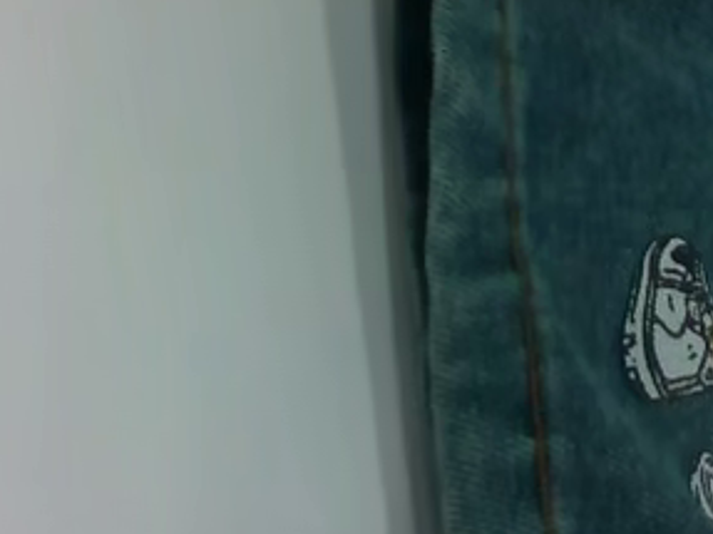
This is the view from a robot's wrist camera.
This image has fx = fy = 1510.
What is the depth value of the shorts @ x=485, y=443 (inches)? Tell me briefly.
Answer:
The camera is separated from the shorts @ x=485, y=443 by 7.7 inches.
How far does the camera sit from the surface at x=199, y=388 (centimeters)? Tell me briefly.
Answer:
The range from the camera to the surface at x=199, y=388 is 17.6 centimeters.
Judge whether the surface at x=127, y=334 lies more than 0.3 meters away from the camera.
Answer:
no
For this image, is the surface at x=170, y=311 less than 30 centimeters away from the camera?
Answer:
yes
